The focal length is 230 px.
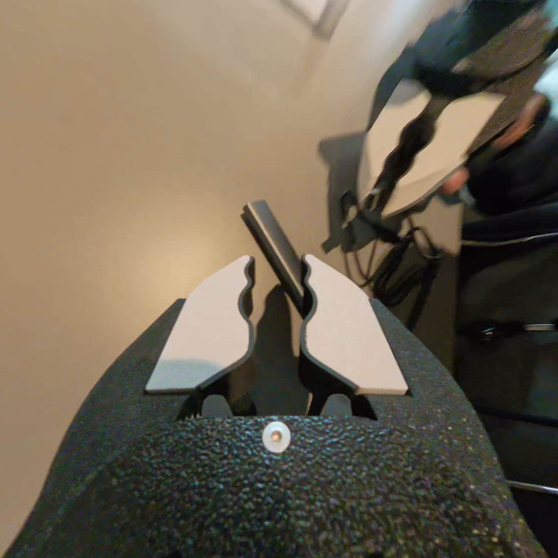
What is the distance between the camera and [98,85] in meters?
0.160

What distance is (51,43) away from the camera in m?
0.153

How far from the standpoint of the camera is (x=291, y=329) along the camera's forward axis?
176 millimetres

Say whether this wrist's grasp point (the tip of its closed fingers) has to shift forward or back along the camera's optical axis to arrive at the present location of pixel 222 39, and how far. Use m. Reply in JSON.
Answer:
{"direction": "forward", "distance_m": 0.069}

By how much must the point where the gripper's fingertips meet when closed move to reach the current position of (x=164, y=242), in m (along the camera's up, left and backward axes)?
(0.013, 0.075, -0.012)

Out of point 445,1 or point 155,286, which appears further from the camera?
point 445,1

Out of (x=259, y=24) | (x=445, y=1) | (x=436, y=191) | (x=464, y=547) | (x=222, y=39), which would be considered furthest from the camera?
(x=445, y=1)

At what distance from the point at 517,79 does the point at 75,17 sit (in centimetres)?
29.5

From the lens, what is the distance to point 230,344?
0.074 meters

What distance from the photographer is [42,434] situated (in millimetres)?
114

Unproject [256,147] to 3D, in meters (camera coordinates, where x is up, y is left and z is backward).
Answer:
(0.113, 0.019, -0.200)

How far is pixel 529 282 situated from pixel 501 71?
18.1 centimetres

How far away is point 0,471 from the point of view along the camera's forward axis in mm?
106

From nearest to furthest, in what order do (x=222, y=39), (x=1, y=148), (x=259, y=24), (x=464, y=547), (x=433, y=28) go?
1. (x=464, y=547)
2. (x=1, y=148)
3. (x=433, y=28)
4. (x=222, y=39)
5. (x=259, y=24)

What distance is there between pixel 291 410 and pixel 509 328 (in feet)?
0.702

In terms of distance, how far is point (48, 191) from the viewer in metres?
0.135

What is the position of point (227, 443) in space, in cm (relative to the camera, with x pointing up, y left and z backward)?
(-3.4, 1.0, -4.8)

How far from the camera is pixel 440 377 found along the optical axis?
0.212 ft

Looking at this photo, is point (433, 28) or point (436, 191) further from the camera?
point (436, 191)

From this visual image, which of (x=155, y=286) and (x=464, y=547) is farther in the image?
(x=155, y=286)

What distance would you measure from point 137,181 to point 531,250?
363 mm

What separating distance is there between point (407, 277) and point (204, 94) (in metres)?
0.246

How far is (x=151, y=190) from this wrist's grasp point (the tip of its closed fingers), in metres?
0.099

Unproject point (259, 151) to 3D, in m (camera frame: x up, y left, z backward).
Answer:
(0.109, 0.017, -0.200)

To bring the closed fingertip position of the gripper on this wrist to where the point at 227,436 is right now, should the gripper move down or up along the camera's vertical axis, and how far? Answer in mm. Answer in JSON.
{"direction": "down", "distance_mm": 44}

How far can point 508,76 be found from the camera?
0.145m

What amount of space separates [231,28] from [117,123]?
0.156 meters
